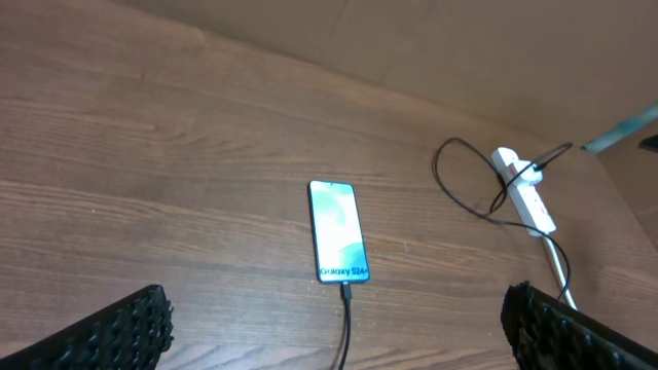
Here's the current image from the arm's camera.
Prompt: How far is the point at (x=183, y=59) from the point at (x=327, y=66) (cm)?
Response: It's about 28.4 cm.

Prompt: Checking: how far is the point at (x=183, y=59) from my camera right now (cm)?
Response: Its depth is about 56.2 cm.

Prompt: The point at (x=297, y=281) — depth (cm)?
Response: 43.0 cm or so.

Prompt: How far away from the viewer does the point at (x=318, y=254) sit (cm)?
Response: About 45.3 cm.

Prompt: Depth estimate for the point at (x=385, y=32), please. Report lengths in cm.
Response: I'd say 64.8 cm.

Prompt: Tell me how far into the scene the point at (x=327, y=66) sits, measured from the camera. Report lengths in cm.
Response: 70.5 cm, roughly.

Prompt: Checking: how far is the point at (x=89, y=176) from my camera right now (cm)?
Response: Around 40.2 cm.

